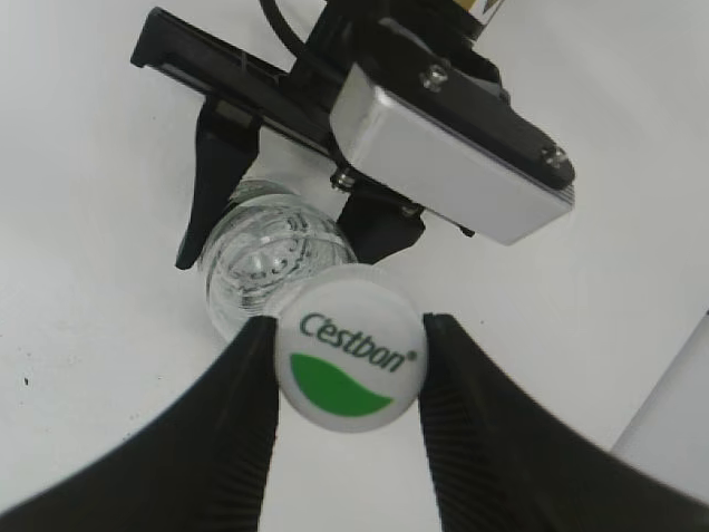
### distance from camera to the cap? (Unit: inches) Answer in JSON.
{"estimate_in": 4.0}

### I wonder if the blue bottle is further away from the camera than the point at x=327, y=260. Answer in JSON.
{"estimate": null}

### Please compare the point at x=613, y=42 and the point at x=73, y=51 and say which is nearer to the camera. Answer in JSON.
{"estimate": "point at x=73, y=51"}

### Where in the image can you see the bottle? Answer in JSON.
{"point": [256, 267]}

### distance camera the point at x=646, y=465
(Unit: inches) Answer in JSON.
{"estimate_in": 17.5}

